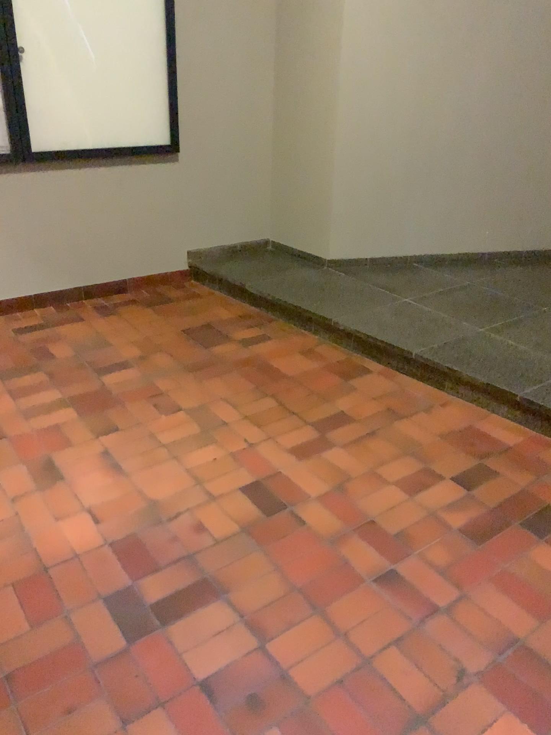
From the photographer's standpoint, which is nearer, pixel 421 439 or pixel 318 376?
pixel 421 439

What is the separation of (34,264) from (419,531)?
9.18ft

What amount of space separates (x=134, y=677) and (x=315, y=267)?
304 cm

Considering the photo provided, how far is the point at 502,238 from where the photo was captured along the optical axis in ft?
14.5

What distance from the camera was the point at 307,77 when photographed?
3.93 m

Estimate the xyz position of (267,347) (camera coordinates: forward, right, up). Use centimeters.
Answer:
(338, -4, 7)

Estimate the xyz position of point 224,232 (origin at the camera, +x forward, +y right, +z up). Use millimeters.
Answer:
(4410, -365, 918)

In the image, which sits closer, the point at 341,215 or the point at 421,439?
the point at 421,439

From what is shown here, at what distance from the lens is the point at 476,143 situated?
407 cm

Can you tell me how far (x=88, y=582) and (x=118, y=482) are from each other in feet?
1.63

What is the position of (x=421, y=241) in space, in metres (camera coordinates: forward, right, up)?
(4.32, 1.05, 0.84)

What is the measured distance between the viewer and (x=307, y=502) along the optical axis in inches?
87.8

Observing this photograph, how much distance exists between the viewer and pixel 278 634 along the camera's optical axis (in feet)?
5.58

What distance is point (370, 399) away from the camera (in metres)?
2.90

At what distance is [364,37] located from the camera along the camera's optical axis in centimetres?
365

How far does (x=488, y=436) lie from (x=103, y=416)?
1.69 metres

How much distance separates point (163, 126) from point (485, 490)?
9.58ft

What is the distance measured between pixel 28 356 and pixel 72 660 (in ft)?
6.38

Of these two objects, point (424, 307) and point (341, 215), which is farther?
point (341, 215)

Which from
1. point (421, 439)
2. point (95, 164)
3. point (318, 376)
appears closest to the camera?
point (421, 439)

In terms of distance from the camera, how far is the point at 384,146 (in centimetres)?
395

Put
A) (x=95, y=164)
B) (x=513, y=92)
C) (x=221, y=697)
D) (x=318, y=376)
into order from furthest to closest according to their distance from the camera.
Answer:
(x=513, y=92) > (x=95, y=164) > (x=318, y=376) > (x=221, y=697)

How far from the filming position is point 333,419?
2738 mm
